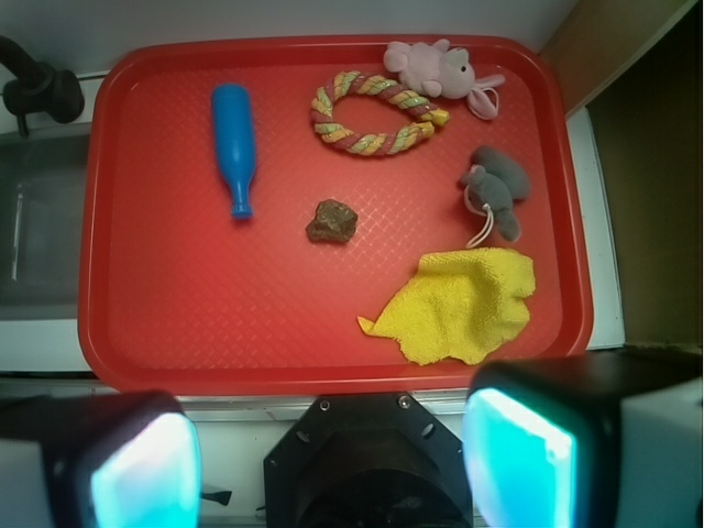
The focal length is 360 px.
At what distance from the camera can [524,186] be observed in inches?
11.35

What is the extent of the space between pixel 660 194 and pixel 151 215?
0.41 metres

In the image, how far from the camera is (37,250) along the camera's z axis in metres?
0.30

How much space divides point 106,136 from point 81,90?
0.07m

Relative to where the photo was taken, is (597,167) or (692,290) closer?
(692,290)

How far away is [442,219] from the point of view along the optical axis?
0.30 m

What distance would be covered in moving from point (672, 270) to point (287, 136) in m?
0.32

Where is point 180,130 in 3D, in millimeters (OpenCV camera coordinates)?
(-135, -122, 313)

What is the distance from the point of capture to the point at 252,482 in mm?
282

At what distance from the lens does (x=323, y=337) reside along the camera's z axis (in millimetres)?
291

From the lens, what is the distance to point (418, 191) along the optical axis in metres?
0.31

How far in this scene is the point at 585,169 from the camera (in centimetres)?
31.9

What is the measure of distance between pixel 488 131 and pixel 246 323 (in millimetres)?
268

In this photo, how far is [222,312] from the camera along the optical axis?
0.963 feet

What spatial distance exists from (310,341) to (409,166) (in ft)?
0.55

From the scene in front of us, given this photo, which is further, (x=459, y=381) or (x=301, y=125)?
(x=301, y=125)

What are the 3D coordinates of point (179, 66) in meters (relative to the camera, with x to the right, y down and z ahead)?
(-0.140, -0.184, 0.318)

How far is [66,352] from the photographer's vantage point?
0.963 ft

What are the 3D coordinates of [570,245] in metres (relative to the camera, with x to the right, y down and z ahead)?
(0.195, -0.019, 0.292)

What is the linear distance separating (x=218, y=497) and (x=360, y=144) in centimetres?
30.9

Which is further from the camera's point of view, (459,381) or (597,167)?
(597,167)
